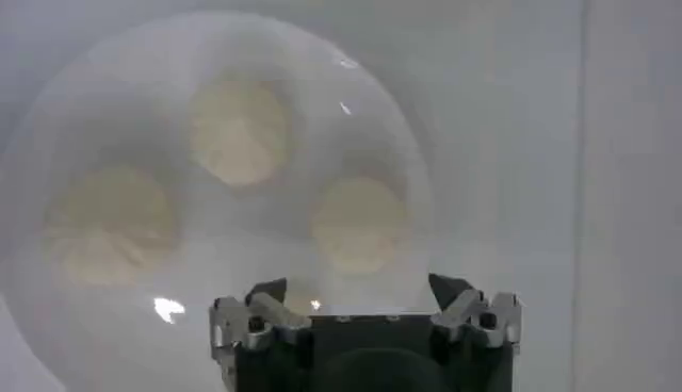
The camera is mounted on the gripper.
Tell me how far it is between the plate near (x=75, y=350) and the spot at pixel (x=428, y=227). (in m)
0.287
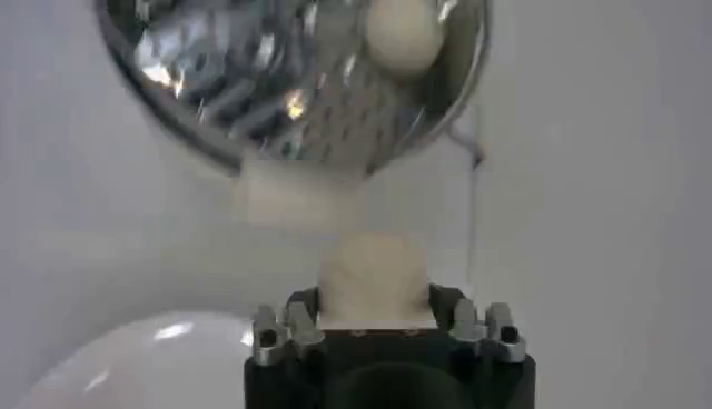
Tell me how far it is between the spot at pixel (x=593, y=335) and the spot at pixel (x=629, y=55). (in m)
0.525
